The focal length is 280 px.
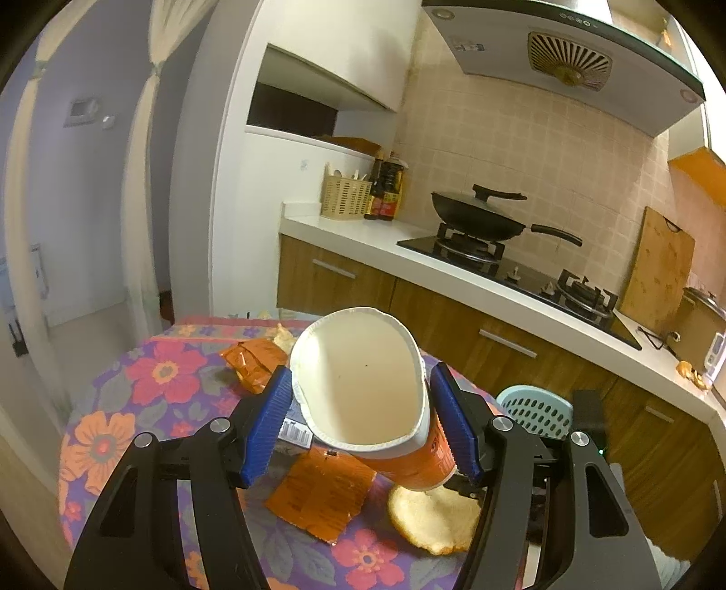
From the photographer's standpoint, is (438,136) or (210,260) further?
(438,136)

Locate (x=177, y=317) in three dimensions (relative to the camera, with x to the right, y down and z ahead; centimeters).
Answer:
(-70.6, 6.7, 89.3)

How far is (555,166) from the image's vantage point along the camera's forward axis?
806 millimetres

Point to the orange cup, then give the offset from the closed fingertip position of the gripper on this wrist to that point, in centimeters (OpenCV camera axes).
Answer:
[363, 400], offset (0.1, 1.1, -0.8)

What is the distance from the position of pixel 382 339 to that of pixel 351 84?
1.021 metres

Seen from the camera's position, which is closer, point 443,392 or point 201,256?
point 443,392

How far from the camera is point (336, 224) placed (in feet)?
2.656

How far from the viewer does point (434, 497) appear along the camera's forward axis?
0.672 feet

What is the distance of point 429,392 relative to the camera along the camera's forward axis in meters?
0.109

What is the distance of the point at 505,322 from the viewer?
0.540 metres

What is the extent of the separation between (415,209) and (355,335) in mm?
1149

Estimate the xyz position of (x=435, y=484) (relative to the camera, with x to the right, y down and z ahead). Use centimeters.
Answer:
(4.7, 11.8, 14.6)

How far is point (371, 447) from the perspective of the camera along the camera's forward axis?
0.092 metres

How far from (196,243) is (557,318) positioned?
2.973 ft

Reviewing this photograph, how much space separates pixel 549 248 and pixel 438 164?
58.2cm

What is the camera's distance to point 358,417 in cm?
12.1

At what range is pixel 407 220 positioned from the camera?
1.206 m

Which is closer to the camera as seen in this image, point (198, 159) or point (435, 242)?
point (198, 159)
